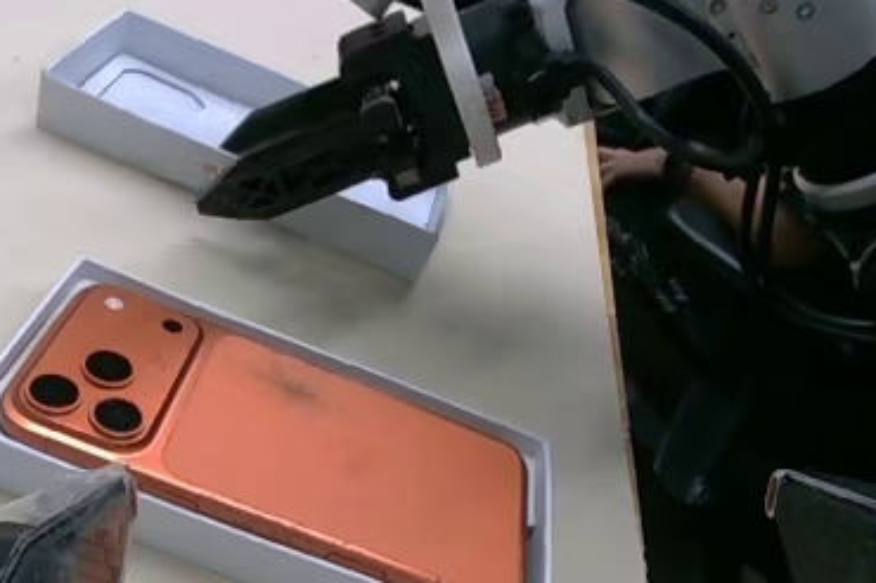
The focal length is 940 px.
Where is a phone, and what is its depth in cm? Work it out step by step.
Location: (233, 430)
Edges: (35, 350), (524, 544)
Size in the image = sqrt((524 - 35)^2 + (544 - 350)^2) = 526 px
Actual size: about 15.4 cm
Depth = focal length * actual size / size in the image = 940 * 15.4 / 526 = 27.5 cm
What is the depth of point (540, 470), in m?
0.32
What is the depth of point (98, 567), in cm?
9.1
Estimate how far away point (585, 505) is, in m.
0.32
